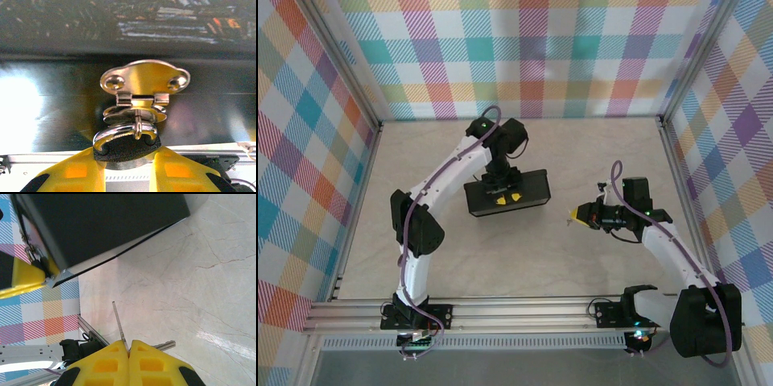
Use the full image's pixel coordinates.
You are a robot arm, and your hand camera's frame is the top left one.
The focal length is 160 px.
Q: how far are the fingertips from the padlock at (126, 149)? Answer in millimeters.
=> Distance is 25mm.
